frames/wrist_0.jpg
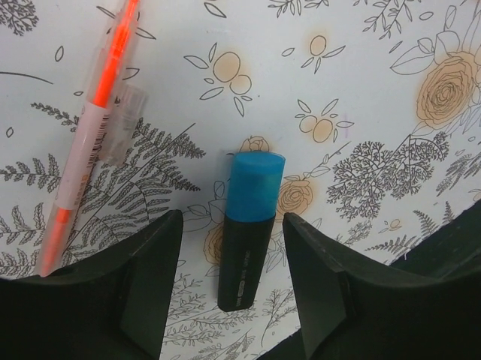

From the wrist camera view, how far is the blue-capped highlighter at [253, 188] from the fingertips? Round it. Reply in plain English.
That's about 2 cm.
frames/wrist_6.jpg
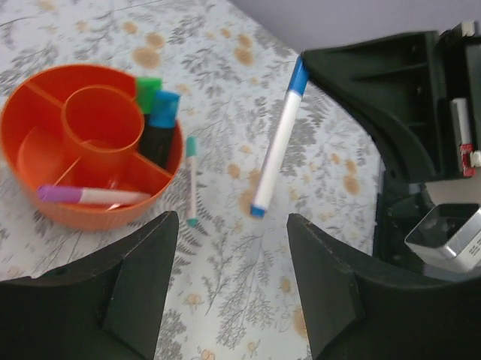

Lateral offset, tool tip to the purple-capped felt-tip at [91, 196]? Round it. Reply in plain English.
Estimate: 12 cm left.
